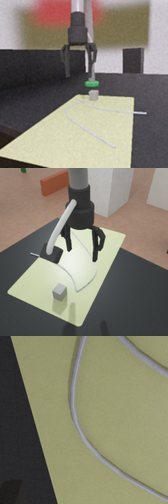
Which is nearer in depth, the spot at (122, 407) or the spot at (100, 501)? The spot at (122, 407) is closer to the camera.
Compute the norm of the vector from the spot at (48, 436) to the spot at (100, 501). It's about 0.10m.
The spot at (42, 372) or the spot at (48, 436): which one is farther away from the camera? The spot at (48, 436), it's more distant.
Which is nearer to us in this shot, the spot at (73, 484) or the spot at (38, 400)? The spot at (38, 400) is nearer.
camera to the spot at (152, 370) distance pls Its depth is about 0.23m.
